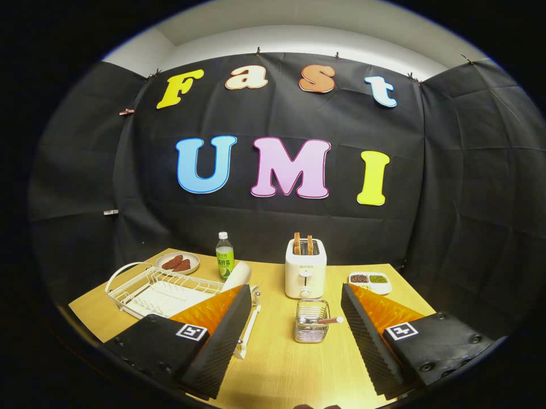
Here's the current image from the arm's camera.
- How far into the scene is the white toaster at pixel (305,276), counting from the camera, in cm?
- 45.7 cm
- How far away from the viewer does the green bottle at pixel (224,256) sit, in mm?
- 571 mm
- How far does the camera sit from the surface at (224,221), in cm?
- 84.1 cm
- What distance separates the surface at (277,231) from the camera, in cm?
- 82.3 cm
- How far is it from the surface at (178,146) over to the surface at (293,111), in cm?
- 60.2 cm
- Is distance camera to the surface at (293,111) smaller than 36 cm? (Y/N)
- N
